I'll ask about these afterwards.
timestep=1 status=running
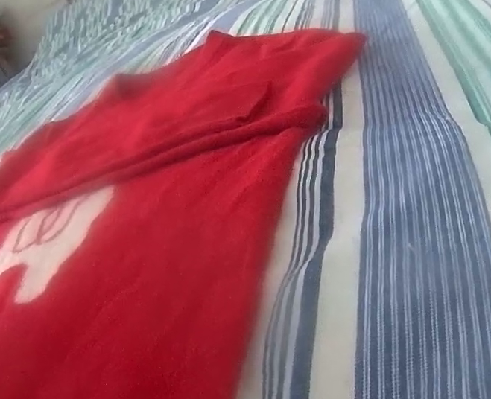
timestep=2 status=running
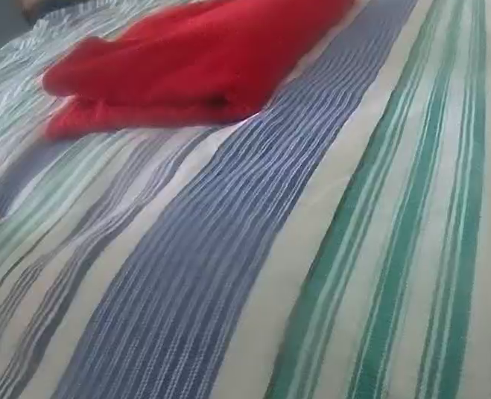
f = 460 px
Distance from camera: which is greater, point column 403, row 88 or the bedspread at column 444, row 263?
point column 403, row 88

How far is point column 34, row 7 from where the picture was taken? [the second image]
191.1 centimeters

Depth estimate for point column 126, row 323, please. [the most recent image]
13.9 centimeters

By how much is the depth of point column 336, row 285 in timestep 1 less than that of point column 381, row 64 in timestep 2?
10.2 centimeters

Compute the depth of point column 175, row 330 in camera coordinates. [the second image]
13.0 centimeters

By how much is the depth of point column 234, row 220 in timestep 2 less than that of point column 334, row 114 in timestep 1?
10.9 centimeters

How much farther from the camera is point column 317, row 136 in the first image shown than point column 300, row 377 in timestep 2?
14.8 centimeters

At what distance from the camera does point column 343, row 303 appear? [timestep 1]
15.1 centimeters

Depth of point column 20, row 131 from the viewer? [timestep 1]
63.6 centimeters

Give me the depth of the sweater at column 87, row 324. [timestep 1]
18.8 centimeters

